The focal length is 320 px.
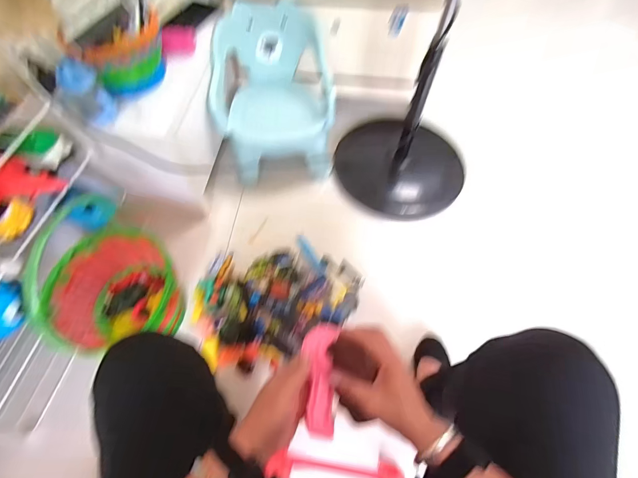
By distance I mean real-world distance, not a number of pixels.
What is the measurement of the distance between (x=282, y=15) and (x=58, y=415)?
122.3cm

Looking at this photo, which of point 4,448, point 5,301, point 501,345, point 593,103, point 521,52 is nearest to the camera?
point 501,345

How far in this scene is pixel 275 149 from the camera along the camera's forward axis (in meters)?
1.027

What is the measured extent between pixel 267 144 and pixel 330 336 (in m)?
0.765

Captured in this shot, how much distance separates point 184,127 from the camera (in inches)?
31.72

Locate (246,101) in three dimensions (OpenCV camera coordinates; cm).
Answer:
(-23.3, -43.5, 100.1)

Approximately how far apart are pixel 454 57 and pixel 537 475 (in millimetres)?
1525

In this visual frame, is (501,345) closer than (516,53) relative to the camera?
Yes

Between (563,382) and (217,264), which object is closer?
(563,382)

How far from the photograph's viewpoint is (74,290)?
30.88 inches

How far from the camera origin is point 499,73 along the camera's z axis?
1396 millimetres

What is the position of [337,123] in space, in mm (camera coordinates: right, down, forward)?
(61, -418, 1156)

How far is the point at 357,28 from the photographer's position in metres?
0.955

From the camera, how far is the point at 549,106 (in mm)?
1289

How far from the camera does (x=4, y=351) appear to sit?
0.680 metres

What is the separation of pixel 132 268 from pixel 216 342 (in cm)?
31.0

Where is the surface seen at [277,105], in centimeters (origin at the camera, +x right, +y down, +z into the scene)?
(-13.5, -42.6, 101.7)

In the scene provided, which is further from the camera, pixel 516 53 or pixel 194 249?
pixel 516 53

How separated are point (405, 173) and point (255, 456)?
3.244 feet

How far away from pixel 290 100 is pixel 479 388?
0.922 meters

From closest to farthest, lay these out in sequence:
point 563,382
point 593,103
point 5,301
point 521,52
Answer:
point 563,382, point 5,301, point 593,103, point 521,52

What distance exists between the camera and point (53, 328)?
741 millimetres

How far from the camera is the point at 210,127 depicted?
0.932m
